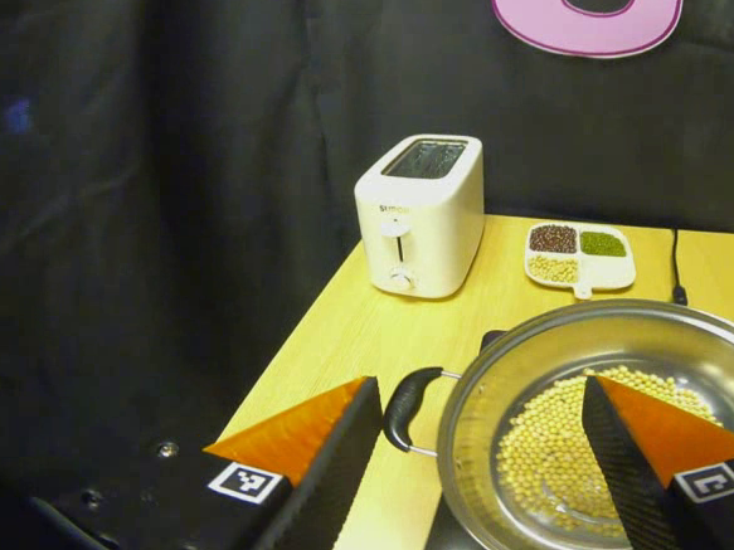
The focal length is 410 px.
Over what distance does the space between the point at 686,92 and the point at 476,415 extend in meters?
0.516

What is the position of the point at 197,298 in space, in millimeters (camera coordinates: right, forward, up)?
(-262, 577, -49)

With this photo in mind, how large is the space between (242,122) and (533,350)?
50.8 cm

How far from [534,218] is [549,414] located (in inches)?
16.47

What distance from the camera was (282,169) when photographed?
2.019 feet

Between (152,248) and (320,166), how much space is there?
32.6cm

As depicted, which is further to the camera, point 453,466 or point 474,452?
point 474,452

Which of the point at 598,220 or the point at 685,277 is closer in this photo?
the point at 685,277

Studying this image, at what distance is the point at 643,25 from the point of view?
0.316 meters

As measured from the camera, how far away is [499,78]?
46.9 cm

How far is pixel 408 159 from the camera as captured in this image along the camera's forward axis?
496mm

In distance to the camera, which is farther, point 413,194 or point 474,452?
point 413,194

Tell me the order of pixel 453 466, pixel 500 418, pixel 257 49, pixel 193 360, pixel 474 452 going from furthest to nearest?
pixel 193 360, pixel 257 49, pixel 500 418, pixel 474 452, pixel 453 466

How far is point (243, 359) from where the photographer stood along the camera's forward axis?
2.255ft

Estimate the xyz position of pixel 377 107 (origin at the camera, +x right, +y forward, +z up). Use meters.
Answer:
(0.004, 0.581, 0.293)

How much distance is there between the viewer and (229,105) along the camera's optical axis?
1.664 feet

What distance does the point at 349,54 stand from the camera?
0.537 metres

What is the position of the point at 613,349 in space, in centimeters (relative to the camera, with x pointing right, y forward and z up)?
(19.5, 28.0, -7.7)

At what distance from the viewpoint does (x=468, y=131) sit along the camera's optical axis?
1.785ft

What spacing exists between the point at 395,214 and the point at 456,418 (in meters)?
0.263

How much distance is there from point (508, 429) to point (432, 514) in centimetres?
10.4

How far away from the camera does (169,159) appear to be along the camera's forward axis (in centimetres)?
47.0

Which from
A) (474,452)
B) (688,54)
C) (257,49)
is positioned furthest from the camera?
(257,49)
